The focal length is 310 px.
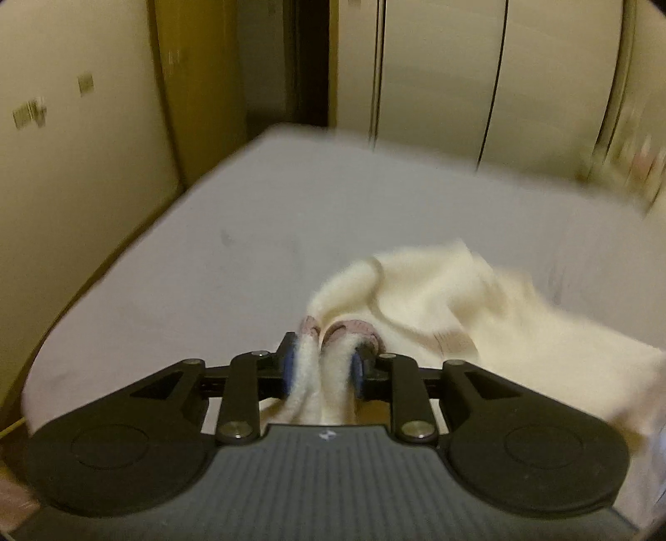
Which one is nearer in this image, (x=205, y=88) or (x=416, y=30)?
(x=416, y=30)

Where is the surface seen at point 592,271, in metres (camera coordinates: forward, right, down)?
(0.650, 0.739, 0.008)

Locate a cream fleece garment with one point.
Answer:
[466, 308]

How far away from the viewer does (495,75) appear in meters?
1.588

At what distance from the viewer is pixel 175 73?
1.550m

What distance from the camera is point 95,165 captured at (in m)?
1.233

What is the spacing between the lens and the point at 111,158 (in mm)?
1326

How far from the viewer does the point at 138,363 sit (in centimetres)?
51.2

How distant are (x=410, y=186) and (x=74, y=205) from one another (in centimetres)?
159.5

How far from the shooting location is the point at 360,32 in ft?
5.427

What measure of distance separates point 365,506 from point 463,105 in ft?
7.627

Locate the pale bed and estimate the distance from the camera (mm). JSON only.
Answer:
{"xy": [250, 250], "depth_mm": 748}

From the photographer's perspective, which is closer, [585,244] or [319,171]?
[585,244]

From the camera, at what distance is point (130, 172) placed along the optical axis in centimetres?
149.7

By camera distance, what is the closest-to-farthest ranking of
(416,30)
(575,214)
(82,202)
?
(575,214) < (82,202) < (416,30)

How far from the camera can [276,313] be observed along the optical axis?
62.3 centimetres

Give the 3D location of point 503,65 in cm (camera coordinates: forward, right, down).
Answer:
(151.3, 114.4, -137.1)

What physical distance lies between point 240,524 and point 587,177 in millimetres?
2097

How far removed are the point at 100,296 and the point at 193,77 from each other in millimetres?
1878
